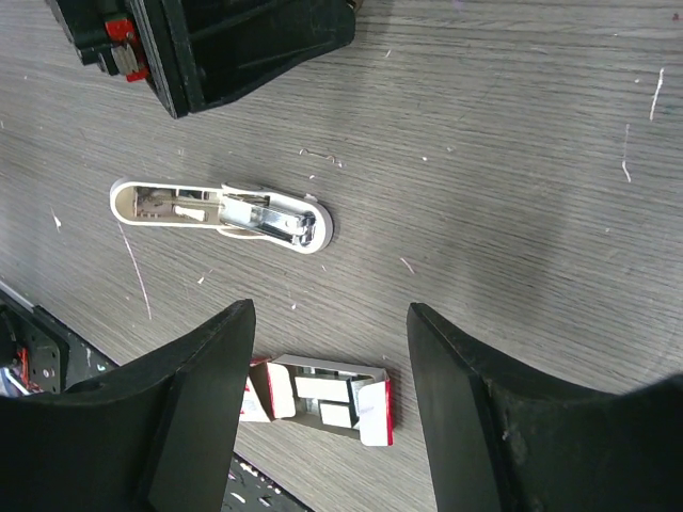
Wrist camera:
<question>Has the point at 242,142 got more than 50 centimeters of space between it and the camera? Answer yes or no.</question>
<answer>no</answer>
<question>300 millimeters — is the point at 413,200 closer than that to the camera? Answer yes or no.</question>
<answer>yes</answer>
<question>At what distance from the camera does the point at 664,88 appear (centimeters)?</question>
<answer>14.2 centimeters</answer>
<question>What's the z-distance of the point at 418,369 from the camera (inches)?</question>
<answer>5.1 inches</answer>
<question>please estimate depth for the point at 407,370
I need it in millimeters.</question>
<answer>213 millimeters</answer>
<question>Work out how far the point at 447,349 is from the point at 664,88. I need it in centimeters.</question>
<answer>12.6 centimeters</answer>
